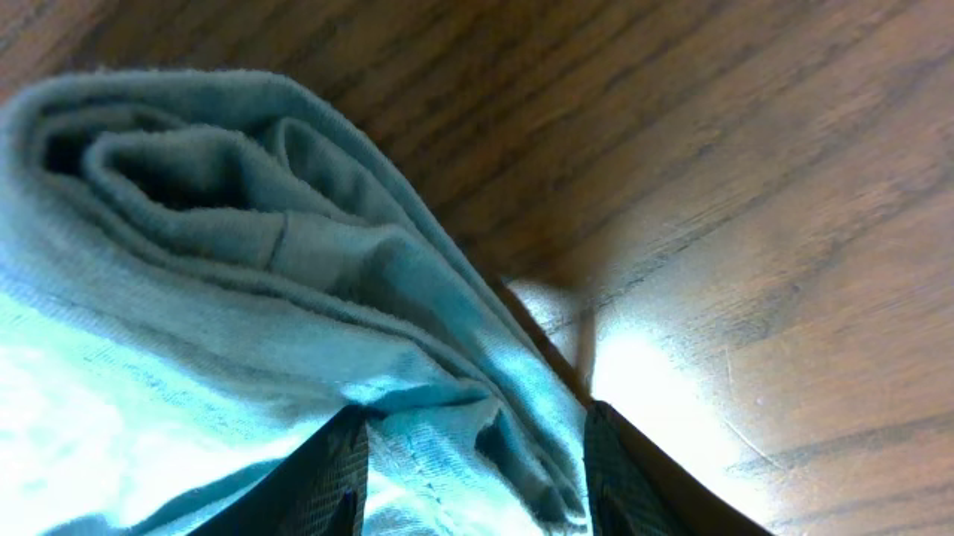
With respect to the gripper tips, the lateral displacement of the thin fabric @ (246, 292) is 1.4 inches left.
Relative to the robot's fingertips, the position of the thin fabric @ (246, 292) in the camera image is higher.
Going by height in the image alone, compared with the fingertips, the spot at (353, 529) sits lower.
